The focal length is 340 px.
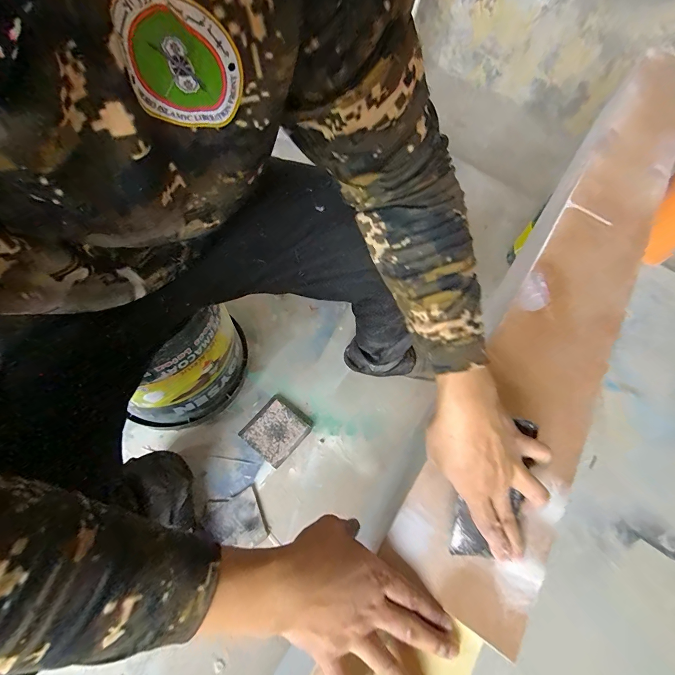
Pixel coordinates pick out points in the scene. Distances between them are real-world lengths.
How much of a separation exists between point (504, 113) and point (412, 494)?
1.894m

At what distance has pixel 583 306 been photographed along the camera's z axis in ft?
1.683

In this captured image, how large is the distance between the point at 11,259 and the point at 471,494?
39.2cm

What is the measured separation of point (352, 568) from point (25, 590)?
0.727ft

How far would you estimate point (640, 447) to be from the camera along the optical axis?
786 millimetres

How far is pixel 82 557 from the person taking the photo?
0.211m

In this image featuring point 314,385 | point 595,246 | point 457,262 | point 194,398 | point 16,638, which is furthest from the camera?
point 314,385

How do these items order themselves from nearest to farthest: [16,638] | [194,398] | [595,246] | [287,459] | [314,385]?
[16,638]
[595,246]
[194,398]
[287,459]
[314,385]

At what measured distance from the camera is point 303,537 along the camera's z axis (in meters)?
0.295

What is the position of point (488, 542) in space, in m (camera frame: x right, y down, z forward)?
(0.147, 0.201, 0.333)

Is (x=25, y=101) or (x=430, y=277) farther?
(x=430, y=277)

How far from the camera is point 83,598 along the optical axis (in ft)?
0.668

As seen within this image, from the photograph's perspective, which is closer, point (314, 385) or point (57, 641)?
point (57, 641)

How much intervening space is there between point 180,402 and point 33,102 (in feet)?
1.859

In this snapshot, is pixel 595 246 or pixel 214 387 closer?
pixel 595 246

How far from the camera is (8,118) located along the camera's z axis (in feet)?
0.493

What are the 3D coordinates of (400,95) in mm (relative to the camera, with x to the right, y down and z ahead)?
(46, -175, 246)

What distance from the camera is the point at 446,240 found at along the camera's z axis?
12.31 inches

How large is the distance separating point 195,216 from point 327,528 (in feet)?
0.979

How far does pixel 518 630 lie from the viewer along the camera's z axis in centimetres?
31.7

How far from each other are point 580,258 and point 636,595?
0.732 meters

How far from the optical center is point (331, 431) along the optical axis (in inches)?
30.60

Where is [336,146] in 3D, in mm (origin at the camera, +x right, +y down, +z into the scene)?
(-1, -148, 263)
